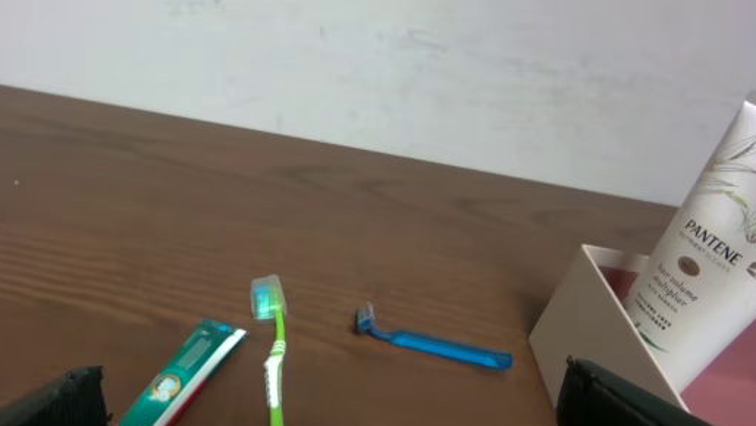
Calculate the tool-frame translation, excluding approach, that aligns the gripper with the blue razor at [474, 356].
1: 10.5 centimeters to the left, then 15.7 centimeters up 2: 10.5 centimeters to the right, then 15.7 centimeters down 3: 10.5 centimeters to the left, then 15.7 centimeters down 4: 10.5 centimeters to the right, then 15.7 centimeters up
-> 2
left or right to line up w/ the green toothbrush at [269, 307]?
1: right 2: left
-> 2
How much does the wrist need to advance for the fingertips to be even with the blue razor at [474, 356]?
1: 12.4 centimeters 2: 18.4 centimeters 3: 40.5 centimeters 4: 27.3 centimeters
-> 2
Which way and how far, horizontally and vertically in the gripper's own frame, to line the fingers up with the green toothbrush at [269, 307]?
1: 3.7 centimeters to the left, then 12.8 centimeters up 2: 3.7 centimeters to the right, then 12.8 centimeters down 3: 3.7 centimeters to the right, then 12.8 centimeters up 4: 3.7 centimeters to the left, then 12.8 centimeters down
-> 4
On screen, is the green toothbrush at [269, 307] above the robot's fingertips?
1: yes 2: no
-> 1
